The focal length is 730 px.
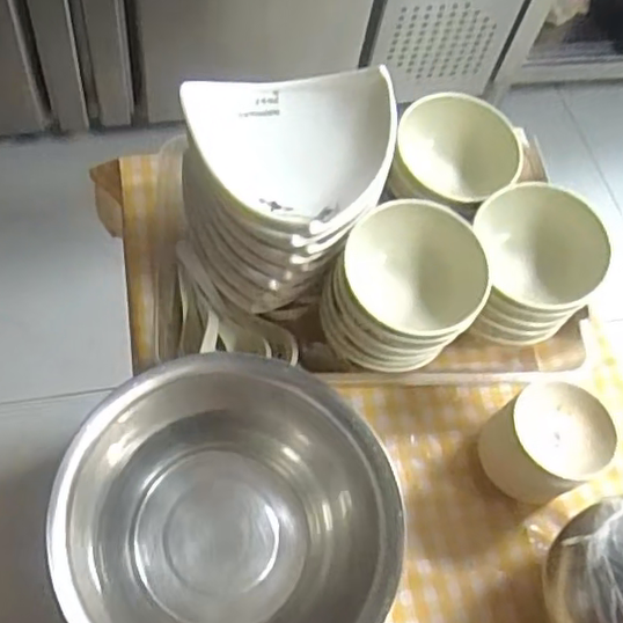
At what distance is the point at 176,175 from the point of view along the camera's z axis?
2.597 ft

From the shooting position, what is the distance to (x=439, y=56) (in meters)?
1.642

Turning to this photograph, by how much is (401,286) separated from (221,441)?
221mm

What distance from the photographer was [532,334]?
2.325 feet

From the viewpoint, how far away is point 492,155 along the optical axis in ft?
2.554

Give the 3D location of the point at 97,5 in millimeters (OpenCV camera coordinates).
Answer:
(-431, -616, 1423)

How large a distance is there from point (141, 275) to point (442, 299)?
0.315 metres

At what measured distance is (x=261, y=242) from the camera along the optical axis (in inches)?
25.32

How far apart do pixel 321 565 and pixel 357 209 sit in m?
0.301

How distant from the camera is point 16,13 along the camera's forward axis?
51.53 inches

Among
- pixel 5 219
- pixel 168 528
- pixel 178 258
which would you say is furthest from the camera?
pixel 5 219

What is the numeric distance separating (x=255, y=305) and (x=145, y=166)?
22.9 cm

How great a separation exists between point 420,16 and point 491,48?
0.729 feet

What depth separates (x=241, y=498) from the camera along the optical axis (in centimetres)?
65.6

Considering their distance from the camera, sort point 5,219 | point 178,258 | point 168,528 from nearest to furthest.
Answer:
point 168,528
point 178,258
point 5,219

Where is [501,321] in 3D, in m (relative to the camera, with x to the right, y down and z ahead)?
(0.172, 0.009, 0.686)

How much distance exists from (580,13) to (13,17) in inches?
51.78

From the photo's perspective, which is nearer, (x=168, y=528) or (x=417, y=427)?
(x=168, y=528)

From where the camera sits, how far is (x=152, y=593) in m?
0.598

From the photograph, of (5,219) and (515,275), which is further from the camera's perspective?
(5,219)

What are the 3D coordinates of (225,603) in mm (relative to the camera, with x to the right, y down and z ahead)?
(-74, 244, 606)

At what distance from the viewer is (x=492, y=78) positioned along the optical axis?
1.793 meters

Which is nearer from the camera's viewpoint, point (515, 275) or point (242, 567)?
point (242, 567)
